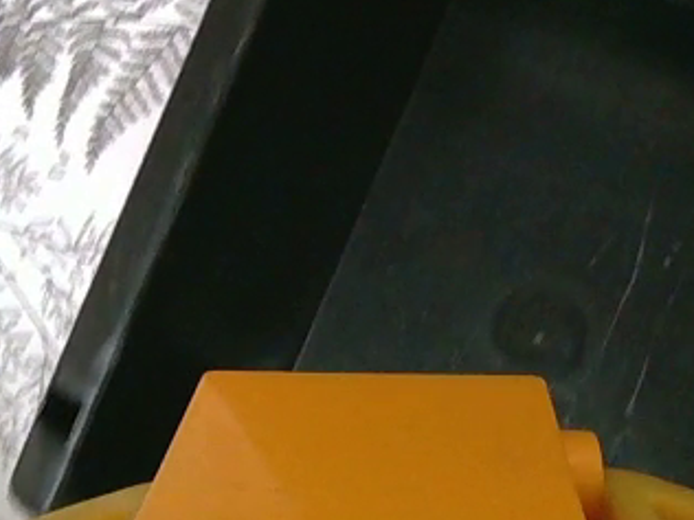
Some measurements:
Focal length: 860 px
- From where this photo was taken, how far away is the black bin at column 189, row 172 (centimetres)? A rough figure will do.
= 13
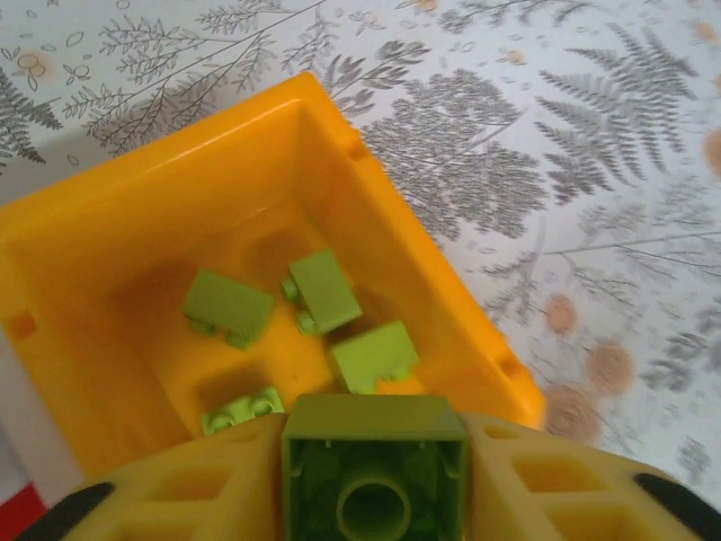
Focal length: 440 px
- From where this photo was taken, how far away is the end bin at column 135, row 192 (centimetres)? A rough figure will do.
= 14
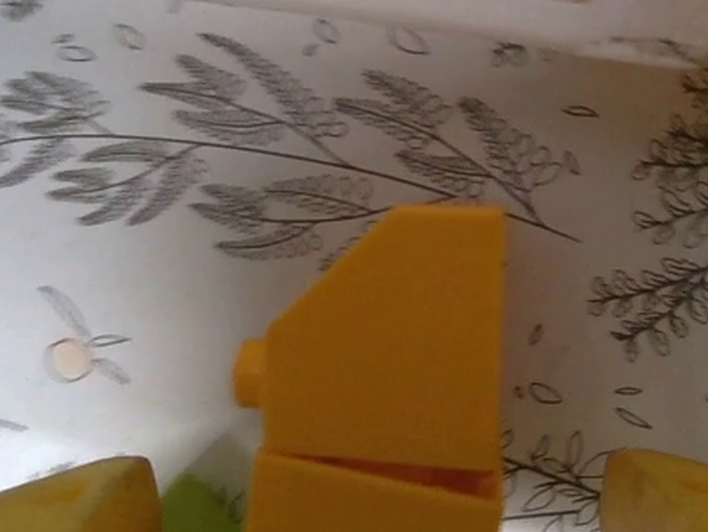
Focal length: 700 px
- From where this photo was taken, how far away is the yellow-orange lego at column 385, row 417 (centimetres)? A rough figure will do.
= 9
